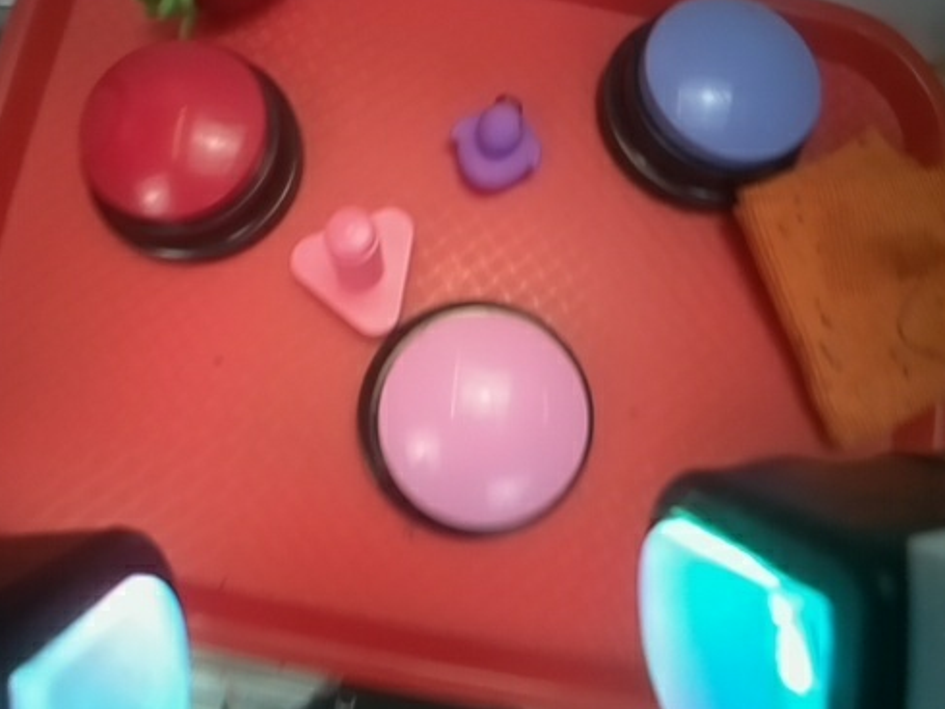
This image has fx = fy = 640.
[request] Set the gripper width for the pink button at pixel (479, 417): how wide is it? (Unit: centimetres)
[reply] 7.8 centimeters
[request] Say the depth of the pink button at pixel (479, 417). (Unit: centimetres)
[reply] 21.1 centimeters
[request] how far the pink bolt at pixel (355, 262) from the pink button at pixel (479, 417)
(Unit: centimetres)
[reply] 6.5 centimeters
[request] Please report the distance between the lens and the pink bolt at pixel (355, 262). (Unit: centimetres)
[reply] 20.4 centimeters
